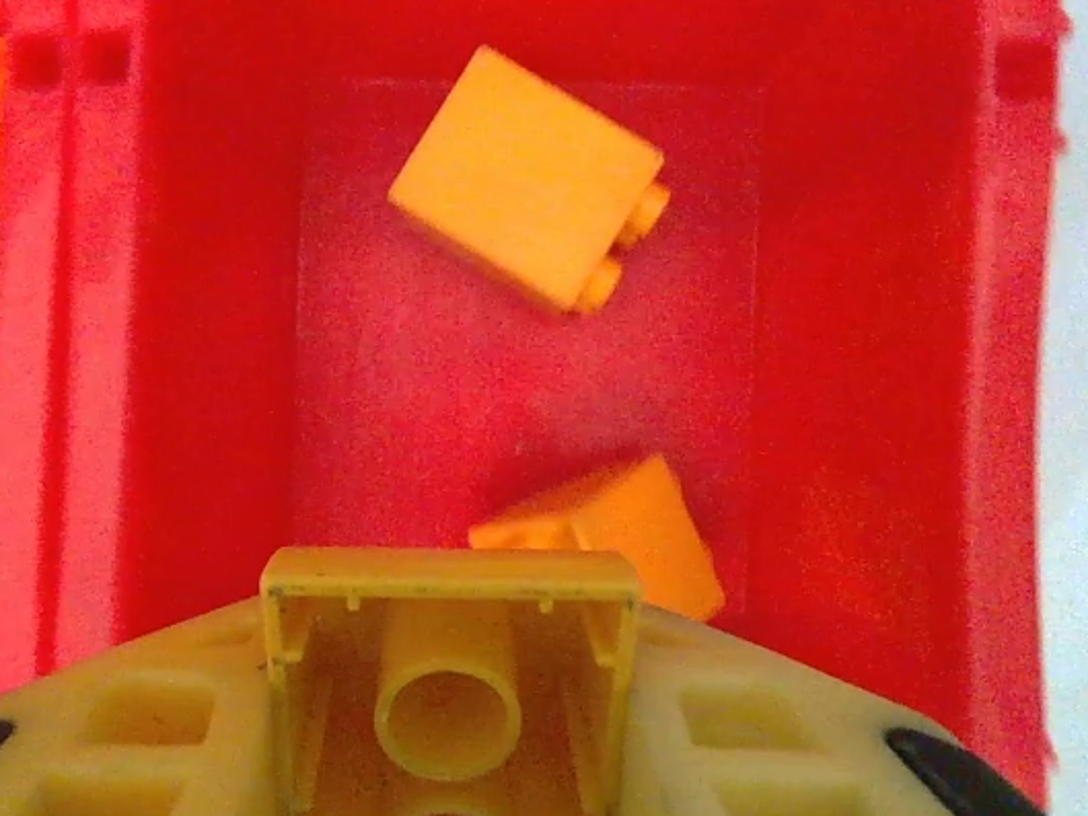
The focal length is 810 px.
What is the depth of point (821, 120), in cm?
13.8
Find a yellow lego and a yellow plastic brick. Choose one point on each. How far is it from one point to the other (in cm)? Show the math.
Yellow lego: pixel (519, 175), depth ≈ 14.1 cm
Yellow plastic brick: pixel (451, 683), depth ≈ 7.6 cm
Difference in the image plane ≈ 6.3 cm
Depth difference = 14.1 - 7.6 = 6.5 cm
Total distance = sqrt(difference in the image plane^2 + depth difference^2) = sqrt(6.3^2 + 6.5^2) = 9.1 cm
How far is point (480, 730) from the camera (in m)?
0.073
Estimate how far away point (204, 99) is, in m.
0.118
